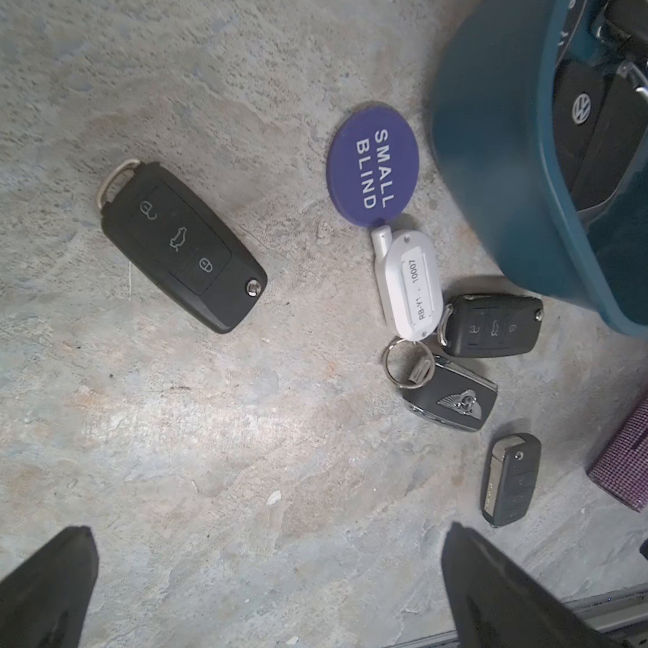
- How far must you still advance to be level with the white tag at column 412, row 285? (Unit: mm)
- Around 109 mm to go.
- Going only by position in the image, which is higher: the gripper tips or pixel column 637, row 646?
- In the image, the gripper tips appear higher than pixel column 637, row 646.
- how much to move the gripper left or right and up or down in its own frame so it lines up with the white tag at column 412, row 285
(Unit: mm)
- It's 68 mm to the right and 22 mm up in the gripper's frame.
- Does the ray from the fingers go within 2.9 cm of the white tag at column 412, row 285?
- nope
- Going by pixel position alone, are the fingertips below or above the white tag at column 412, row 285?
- In the image, the fingertips are below the white tag at column 412, row 285.
